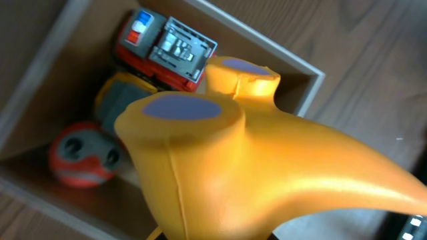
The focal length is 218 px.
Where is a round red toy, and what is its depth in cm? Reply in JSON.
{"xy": [80, 158], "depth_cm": 17.3}
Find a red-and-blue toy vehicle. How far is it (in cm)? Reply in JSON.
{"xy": [163, 49], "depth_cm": 17.6}
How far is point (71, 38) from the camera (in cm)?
16.5
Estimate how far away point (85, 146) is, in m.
0.176
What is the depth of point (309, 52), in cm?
26.8
